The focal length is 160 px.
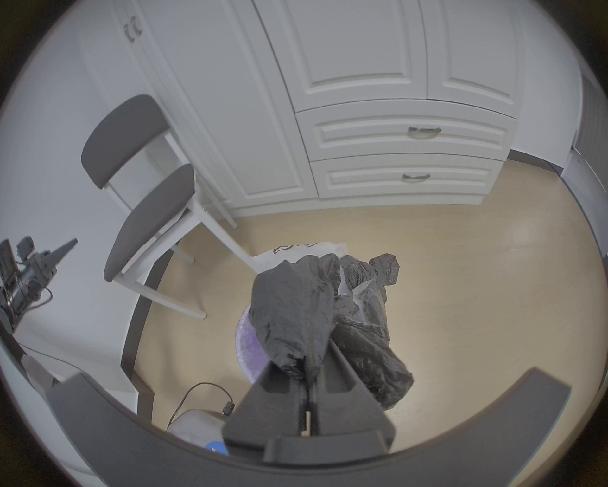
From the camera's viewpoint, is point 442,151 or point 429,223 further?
point 429,223

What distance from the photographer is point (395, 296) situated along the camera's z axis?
482 millimetres

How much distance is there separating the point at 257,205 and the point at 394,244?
66.5 centimetres

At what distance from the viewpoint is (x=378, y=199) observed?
67.0 cm

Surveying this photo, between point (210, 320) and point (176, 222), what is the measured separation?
0.460 m

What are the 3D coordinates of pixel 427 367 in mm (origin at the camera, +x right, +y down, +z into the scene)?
(355, 356, 332)

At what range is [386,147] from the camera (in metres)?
0.463

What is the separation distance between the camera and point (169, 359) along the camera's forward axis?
53.0 centimetres

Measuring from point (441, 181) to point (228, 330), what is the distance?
1023mm

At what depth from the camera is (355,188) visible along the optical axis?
63.5 centimetres

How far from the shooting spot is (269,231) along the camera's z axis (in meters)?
0.797

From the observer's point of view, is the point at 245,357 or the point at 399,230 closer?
the point at 245,357

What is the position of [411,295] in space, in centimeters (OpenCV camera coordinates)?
(35.1, 16.6, 46.5)

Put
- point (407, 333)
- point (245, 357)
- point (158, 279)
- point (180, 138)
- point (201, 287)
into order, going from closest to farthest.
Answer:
point (245, 357), point (407, 333), point (180, 138), point (201, 287), point (158, 279)

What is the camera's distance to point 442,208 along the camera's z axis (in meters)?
0.599

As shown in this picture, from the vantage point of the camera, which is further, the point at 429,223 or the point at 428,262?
the point at 429,223

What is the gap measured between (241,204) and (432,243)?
0.893m

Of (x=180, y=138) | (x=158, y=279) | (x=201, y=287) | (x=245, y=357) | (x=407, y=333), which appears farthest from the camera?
(x=158, y=279)

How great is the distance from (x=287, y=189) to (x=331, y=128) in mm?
323

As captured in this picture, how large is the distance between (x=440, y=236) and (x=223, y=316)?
0.934 metres

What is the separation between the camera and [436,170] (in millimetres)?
477

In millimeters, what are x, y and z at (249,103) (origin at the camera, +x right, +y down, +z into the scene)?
(-170, -439, 402)

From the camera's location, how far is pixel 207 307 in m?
0.645
